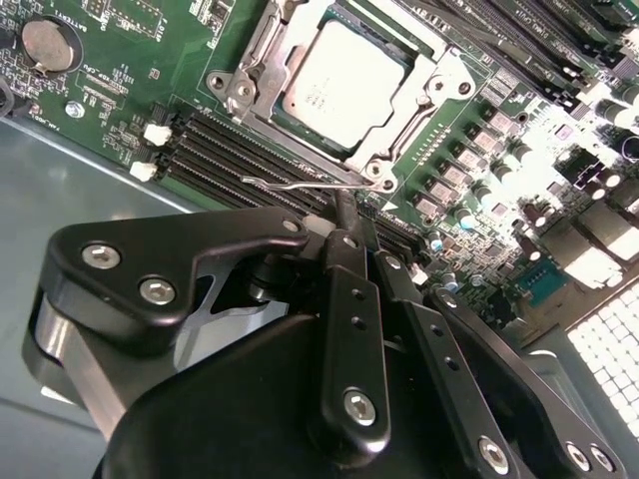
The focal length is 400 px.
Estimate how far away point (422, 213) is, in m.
0.20
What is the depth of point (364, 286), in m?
0.10
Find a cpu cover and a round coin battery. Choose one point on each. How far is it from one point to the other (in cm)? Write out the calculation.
Cpu cover: at (423, 95), depth ≈ 17.3 cm
Round coin battery: at (45, 43), depth ≈ 16.2 cm
Gap in the image plane ≈ 16.1 cm
Depth gap = 17.3 − 16.2 = 1.1 cm
Total distance = √(gap in the image plane² + depth gap²) = √(16.1² + 1.1²) = 16.1 cm
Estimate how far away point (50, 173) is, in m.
0.19
